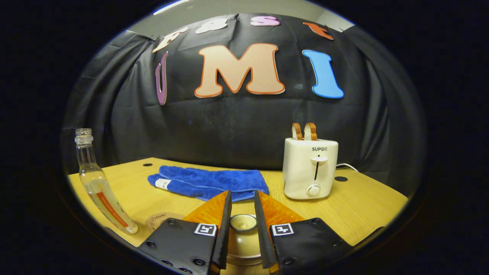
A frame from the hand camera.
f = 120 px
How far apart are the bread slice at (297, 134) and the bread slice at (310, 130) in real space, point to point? 4.9 cm
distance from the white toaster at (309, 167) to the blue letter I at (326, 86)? 41.8 cm
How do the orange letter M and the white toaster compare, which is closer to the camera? the white toaster
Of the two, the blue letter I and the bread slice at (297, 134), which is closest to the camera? the bread slice
